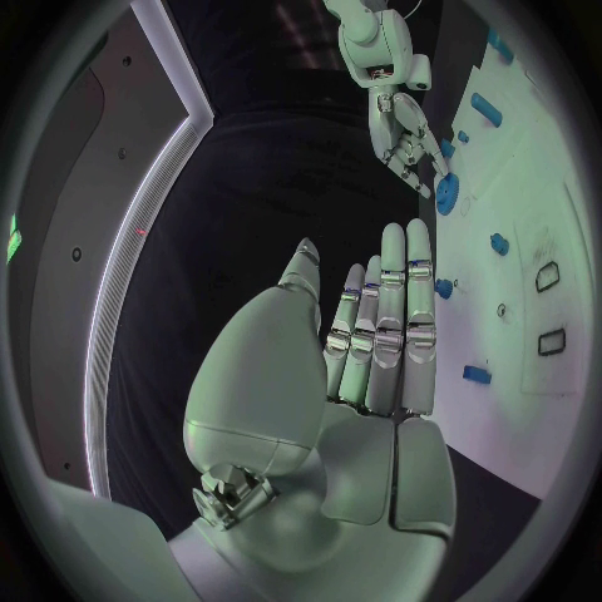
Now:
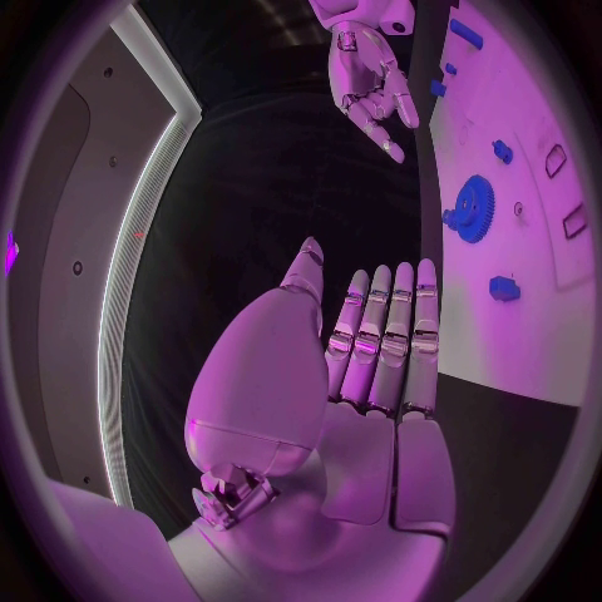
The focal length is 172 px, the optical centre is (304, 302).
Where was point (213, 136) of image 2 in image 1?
[224, 144]
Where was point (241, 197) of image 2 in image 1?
[245, 214]
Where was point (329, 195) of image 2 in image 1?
[330, 225]
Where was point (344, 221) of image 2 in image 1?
[343, 254]
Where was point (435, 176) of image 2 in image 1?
[433, 235]
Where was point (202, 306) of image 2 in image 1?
[198, 316]
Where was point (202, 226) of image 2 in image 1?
[204, 235]
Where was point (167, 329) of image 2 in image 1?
[161, 331]
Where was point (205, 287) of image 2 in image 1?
[202, 298]
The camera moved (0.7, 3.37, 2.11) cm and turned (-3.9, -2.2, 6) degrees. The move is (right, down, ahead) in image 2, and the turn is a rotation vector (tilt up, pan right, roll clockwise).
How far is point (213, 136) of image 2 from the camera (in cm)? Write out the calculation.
Match in image 1: (224, 144)
Lens distortion: too large to triangulate
Estimated depth ≈ 87.1 cm
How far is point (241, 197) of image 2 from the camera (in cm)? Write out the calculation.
Match in image 1: (245, 214)
Lens distortion: too large to triangulate
Estimated depth ≈ 71.0 cm
